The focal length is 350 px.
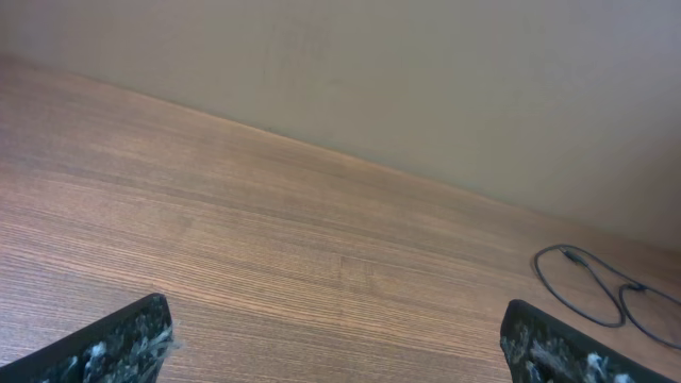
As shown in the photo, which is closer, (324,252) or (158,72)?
(324,252)

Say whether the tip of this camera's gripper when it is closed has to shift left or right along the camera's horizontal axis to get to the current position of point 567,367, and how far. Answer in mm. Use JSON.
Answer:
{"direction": "right", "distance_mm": 47}

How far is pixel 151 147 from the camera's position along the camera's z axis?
44.7cm

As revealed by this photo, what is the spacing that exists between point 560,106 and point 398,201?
1.160 feet

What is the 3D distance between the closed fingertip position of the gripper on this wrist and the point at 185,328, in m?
0.211

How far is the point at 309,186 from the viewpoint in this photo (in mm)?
496

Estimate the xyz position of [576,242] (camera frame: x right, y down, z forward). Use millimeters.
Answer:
(447, 94, 650)

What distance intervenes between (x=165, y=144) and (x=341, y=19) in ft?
1.046

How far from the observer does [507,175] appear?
683 mm

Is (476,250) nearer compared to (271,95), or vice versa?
(476,250)

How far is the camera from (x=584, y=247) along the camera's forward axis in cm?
63.9

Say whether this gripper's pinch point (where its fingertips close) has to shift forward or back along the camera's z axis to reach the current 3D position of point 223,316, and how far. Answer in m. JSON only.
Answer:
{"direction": "forward", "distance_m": 0.182}

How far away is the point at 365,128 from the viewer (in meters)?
0.624

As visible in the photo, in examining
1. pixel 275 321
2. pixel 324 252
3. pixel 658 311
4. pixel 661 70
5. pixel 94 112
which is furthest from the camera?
pixel 661 70

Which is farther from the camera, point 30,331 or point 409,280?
point 409,280

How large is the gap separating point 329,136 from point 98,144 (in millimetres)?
350

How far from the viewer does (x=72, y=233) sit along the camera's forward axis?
296 mm

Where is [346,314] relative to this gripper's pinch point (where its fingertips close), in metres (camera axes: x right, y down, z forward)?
(0.006, 0.080, 0.226)

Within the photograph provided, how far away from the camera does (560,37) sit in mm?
555

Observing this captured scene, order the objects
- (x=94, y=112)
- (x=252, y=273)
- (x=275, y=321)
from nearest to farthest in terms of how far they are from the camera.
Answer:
(x=275, y=321) → (x=252, y=273) → (x=94, y=112)

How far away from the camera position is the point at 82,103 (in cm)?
48.1

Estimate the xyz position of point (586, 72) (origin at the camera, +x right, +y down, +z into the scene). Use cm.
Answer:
(42.2, -20.6, 58.6)

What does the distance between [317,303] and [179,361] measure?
124 mm

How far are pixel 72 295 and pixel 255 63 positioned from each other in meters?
0.425

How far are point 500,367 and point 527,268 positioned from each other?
0.221 m

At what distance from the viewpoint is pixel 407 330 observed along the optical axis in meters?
0.329

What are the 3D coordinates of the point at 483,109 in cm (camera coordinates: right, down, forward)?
(25.4, -14.9, 61.3)
